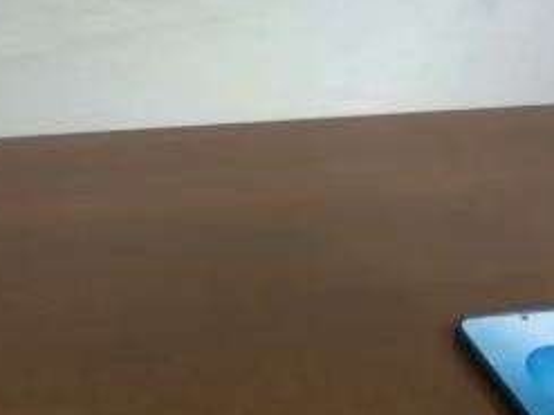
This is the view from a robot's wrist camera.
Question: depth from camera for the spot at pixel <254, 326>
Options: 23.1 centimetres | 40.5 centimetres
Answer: 40.5 centimetres

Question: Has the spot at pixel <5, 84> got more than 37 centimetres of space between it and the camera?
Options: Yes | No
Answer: Yes

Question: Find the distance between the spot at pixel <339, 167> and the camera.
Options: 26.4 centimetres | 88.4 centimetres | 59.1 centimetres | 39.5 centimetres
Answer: 59.1 centimetres

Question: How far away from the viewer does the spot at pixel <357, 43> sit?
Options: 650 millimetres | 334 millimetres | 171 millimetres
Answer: 650 millimetres

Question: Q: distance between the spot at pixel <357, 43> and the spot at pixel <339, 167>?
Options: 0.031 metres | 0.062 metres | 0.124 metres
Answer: 0.124 metres

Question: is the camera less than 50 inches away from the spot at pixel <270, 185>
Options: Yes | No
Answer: Yes

